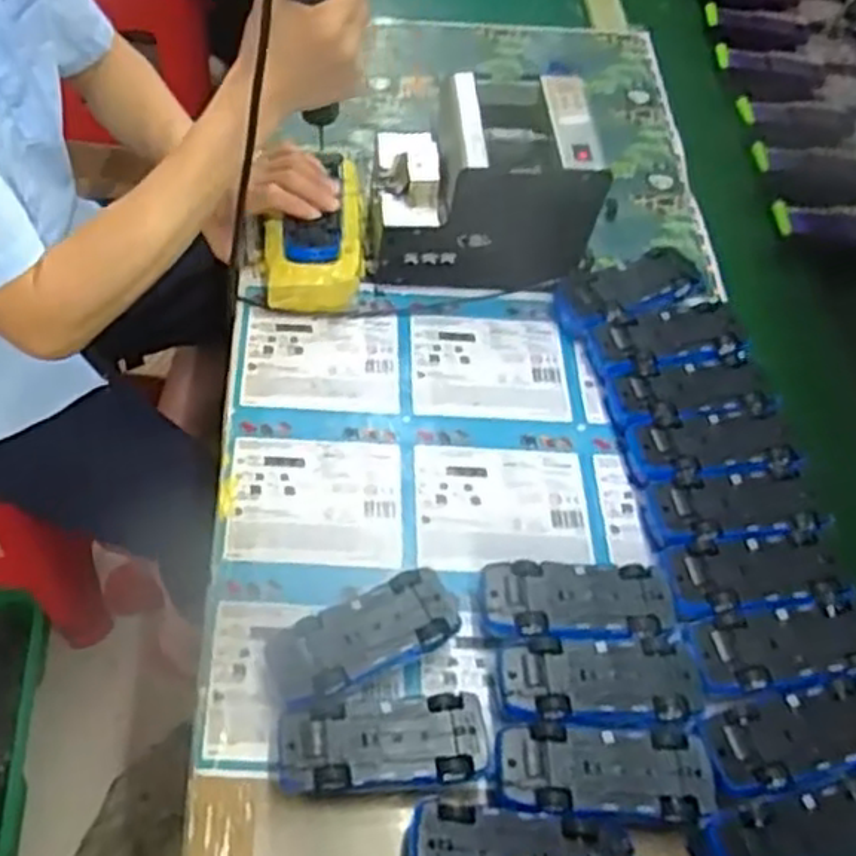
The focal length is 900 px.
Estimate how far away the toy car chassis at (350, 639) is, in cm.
60.7
